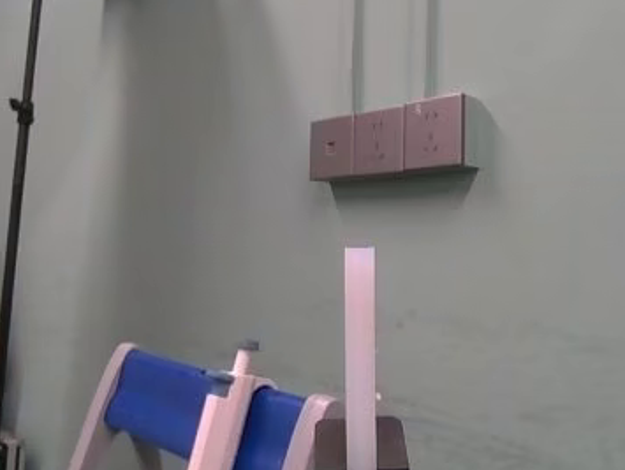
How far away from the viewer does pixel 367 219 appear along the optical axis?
0.944 meters

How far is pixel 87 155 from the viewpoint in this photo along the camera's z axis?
157.7 cm

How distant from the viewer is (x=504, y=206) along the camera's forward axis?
79.4cm

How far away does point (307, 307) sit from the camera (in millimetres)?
1015

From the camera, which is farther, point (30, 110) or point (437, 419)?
point (30, 110)

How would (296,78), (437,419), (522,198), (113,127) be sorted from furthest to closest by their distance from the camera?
1. (113,127)
2. (296,78)
3. (437,419)
4. (522,198)

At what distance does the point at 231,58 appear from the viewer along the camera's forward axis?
119.8 centimetres

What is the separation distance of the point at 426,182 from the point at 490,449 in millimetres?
324

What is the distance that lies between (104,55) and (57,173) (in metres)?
0.325

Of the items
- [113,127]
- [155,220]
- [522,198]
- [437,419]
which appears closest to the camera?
[522,198]

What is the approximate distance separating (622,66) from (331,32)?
0.447 meters

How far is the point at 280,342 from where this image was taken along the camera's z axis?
1.051m

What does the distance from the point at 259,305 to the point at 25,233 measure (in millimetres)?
969

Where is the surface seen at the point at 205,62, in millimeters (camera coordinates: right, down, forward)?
(-197, -317, 1257)

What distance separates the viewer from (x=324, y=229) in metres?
1.002

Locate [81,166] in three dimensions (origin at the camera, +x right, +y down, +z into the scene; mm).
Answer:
(-531, -159, 1588)

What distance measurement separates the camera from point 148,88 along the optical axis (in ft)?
4.596

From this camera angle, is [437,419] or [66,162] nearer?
[437,419]

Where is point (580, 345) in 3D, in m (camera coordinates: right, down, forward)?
(0.276, 0.114, 0.721)

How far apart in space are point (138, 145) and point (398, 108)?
0.715 meters

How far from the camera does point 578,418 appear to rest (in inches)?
28.29

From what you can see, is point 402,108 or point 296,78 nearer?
point 402,108

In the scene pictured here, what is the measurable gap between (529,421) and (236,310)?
1.725 feet
